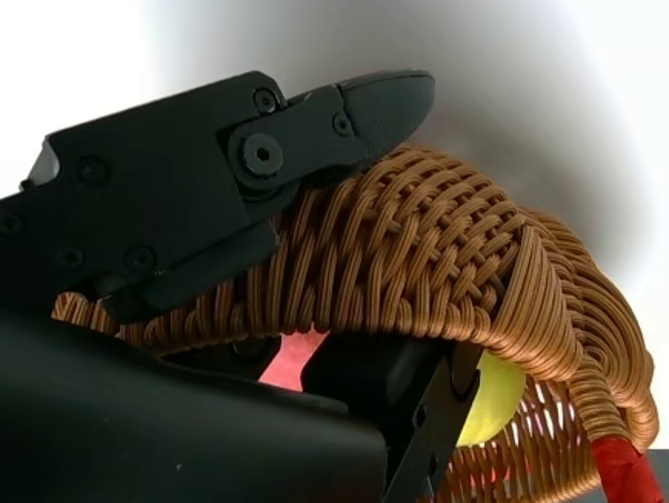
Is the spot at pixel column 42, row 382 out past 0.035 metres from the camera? Yep
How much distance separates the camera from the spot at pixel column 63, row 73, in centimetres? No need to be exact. 23
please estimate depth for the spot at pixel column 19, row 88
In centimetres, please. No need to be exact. 24
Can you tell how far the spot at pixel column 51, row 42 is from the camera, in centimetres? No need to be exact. 22
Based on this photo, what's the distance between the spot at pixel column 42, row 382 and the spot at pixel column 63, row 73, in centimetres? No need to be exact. 20
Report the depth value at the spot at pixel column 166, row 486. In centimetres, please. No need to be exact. 6
